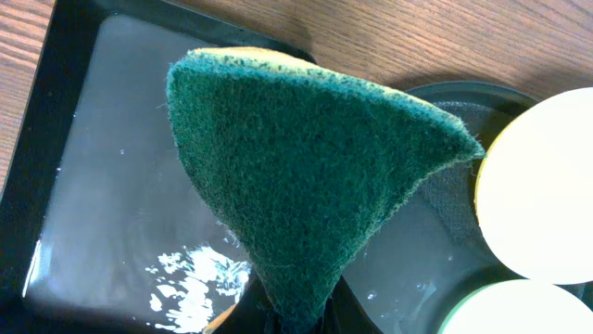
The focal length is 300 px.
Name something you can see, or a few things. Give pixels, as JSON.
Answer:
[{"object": "sponge", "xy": [306, 176]}]

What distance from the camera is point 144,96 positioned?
24.6 cm

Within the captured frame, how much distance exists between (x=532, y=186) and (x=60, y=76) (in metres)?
0.415

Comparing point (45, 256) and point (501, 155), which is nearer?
point (45, 256)

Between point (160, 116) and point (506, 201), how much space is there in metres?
0.326

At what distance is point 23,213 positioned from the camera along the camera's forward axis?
219mm

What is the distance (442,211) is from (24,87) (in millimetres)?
375

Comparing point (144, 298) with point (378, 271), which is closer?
point (144, 298)

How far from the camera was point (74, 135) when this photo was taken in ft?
0.787

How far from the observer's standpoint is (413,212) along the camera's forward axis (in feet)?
0.942

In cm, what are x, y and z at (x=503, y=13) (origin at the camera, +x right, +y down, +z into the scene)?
(20.1, -15.1, 29.2)

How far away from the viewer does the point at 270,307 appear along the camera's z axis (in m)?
0.068

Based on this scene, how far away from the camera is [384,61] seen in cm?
27.6

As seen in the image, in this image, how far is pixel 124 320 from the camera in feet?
0.832

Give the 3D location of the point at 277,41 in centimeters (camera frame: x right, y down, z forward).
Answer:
(-1.8, -10.7, 25.4)

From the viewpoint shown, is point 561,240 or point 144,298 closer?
point 144,298

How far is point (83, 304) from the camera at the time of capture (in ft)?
0.814

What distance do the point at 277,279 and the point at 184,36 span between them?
242mm
